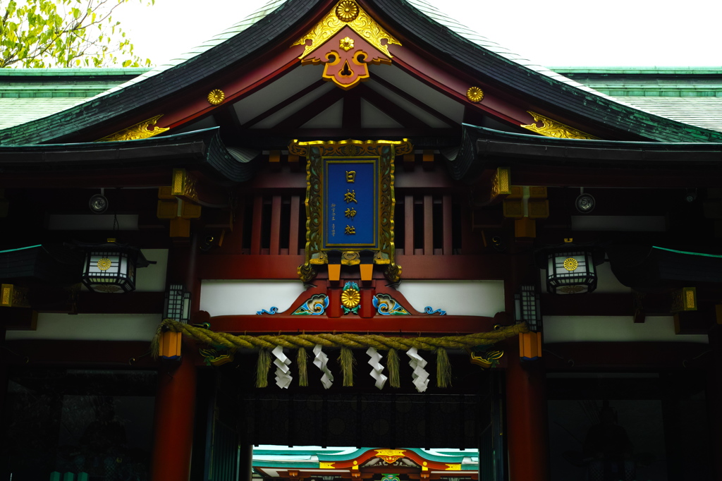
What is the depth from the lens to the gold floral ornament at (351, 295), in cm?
1072.1
